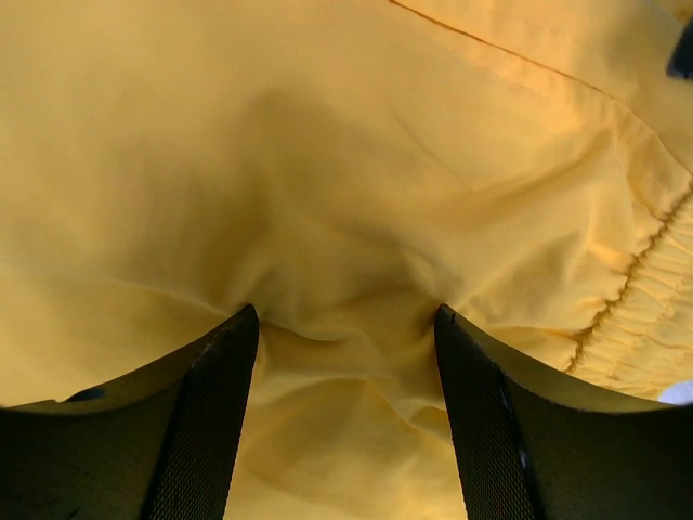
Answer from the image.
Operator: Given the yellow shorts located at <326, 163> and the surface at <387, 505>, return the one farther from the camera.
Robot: the surface at <387, 505>
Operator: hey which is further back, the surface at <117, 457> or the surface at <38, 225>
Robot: the surface at <38, 225>
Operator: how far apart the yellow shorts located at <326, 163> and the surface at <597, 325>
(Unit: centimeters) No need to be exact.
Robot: ~12 cm
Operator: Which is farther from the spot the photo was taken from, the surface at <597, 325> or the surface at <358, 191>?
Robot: the surface at <597, 325>
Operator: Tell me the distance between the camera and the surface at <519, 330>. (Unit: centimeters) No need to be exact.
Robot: ~16 cm
